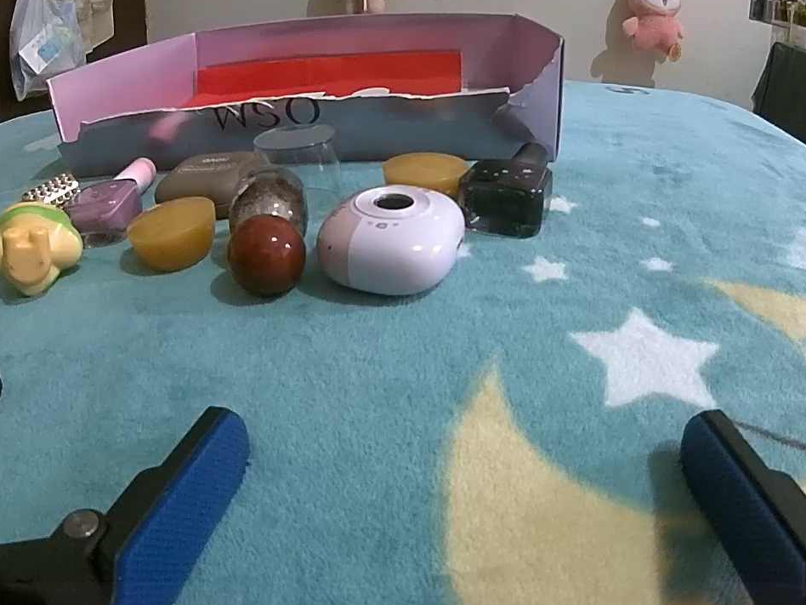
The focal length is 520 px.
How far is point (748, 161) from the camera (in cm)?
30.5
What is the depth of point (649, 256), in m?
0.189
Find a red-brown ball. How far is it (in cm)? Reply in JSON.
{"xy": [266, 256], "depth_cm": 15.4}
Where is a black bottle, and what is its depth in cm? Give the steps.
Location: (507, 196)
Endpoints: (461, 178), (550, 195)
Size in the image = √((550 − 461)² + (195 − 178)²) = 91 px
Real size ≈ 3.6 cm
Distance = focal length × real size ÷ size in the image = 520 × 3.6 ÷ 91 = 20.6 cm
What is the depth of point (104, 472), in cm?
9.6
